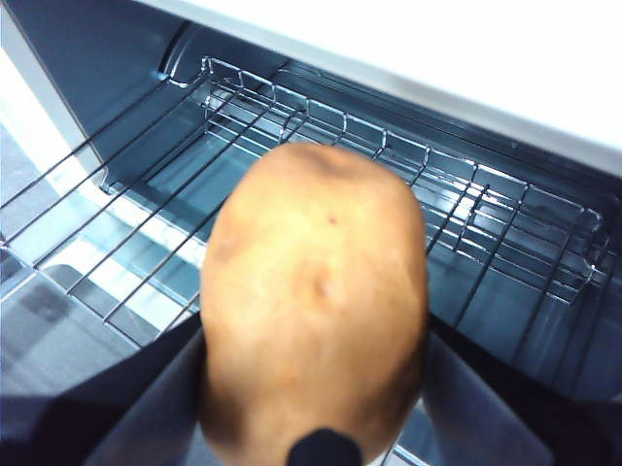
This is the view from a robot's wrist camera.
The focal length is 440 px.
Query: Camera distance of pixel x=518, y=42?
Result: 87mm
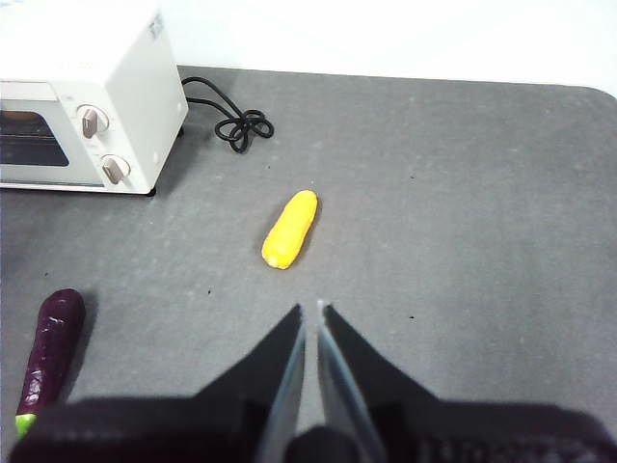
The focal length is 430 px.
Query: Camera distance of pixel x=225, y=190?
Result: 650mm
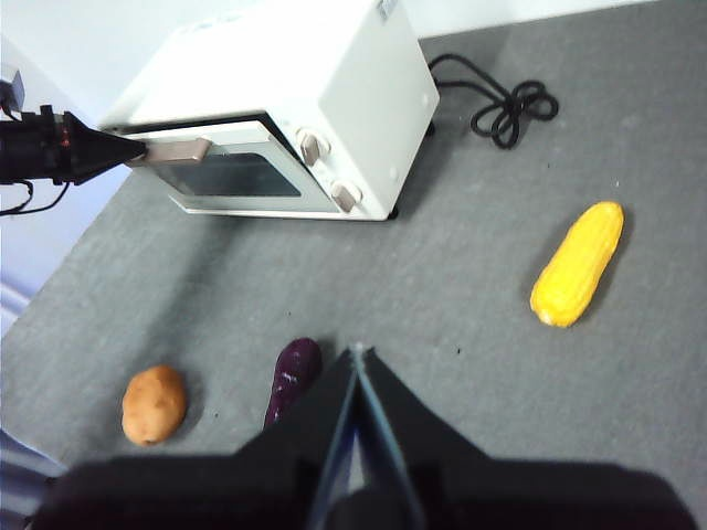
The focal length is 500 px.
Query: Camera distance of pixel x=588, y=231?
Result: 439mm
